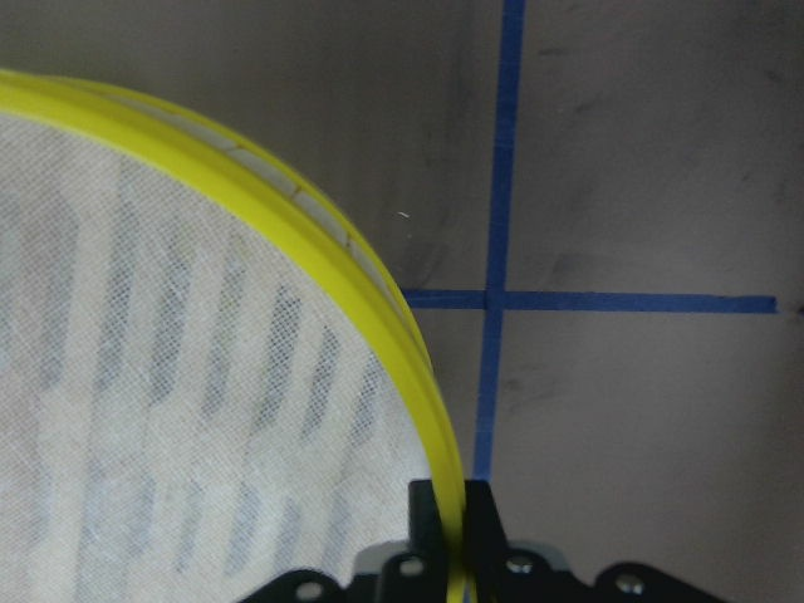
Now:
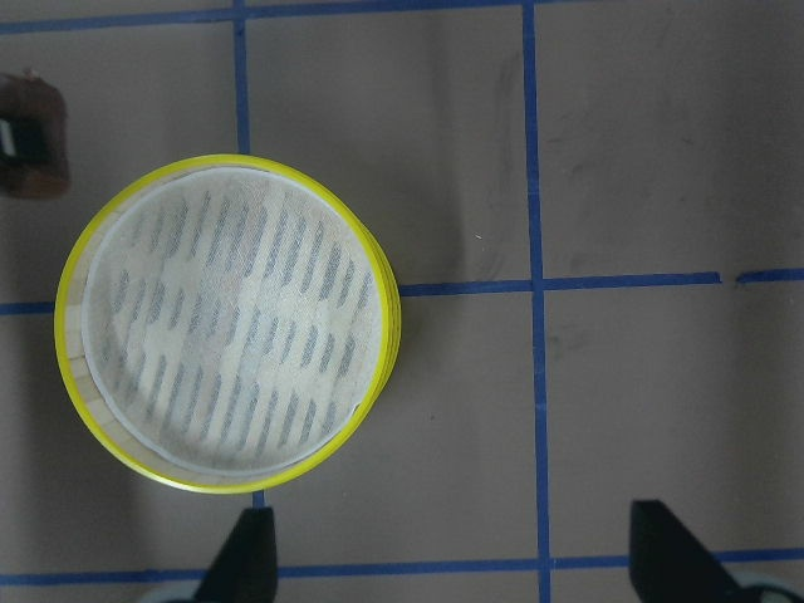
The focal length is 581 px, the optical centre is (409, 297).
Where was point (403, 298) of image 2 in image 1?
hidden
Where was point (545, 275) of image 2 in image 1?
[509, 286]
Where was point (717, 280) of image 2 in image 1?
[773, 309]
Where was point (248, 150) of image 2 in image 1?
out of view
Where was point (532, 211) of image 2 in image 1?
[498, 177]
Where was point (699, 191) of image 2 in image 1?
[774, 165]
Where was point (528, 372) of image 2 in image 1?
[466, 430]
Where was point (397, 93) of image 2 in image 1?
out of view
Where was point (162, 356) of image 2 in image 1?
out of view
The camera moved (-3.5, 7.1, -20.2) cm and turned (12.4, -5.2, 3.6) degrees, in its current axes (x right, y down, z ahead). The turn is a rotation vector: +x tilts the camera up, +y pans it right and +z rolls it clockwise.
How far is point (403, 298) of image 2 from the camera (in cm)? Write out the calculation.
Match in image 1: hidden, so can't triangulate
Depth ≈ 49.0 cm
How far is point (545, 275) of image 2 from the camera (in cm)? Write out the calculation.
Match in image 1: (509, 286)
Lens distortion: small
Corrected for the turn = (509, 286) rotated by (-12.4, 5.2, -3.6) degrees = (570, 406)
Parallax in y = 406 - 275 = 131 px
Pixels from centre = 406 - 297 = 109 px
Depth = (focal length · move down - pixels from centre · move ahead) / parallax = (581 · 7.1 - 109 · (-20.2)) / 131 = (4125.1 - (-2201.8)) / 131 = 6326.9 / 131 = 48.3 cm
